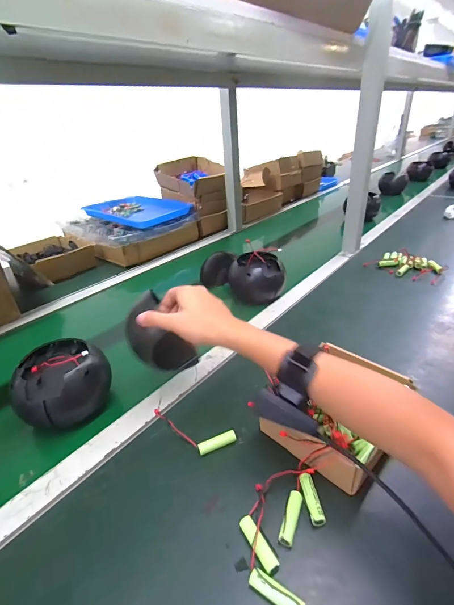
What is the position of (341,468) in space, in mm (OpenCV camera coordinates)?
(131, 189, 361)

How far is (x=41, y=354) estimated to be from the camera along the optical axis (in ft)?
1.559

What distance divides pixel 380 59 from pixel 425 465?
0.814m

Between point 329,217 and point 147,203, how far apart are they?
36.84 inches

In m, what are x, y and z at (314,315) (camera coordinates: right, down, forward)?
(0.181, 0.027, 0.659)

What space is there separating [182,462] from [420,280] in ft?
2.266

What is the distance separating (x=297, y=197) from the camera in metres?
1.516

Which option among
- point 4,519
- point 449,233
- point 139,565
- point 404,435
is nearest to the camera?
point 404,435

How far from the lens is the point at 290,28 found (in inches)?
23.34

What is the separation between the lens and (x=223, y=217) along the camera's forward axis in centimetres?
118.0

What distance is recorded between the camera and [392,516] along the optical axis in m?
0.328

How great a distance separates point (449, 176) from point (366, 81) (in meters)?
1.164

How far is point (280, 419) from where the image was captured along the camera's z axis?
13.13 inches

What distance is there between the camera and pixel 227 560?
30.9cm

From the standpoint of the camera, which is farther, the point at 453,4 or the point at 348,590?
the point at 453,4

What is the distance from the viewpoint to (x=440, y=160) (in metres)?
2.085

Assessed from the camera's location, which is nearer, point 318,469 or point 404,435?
point 404,435

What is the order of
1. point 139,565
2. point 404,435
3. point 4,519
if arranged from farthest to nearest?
point 4,519, point 139,565, point 404,435

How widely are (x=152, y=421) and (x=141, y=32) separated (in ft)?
1.543

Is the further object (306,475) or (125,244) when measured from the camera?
(125,244)

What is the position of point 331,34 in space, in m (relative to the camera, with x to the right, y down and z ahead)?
(0.204, -0.526, 0.622)

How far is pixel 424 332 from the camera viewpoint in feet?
2.031

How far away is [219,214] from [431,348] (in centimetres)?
82.6
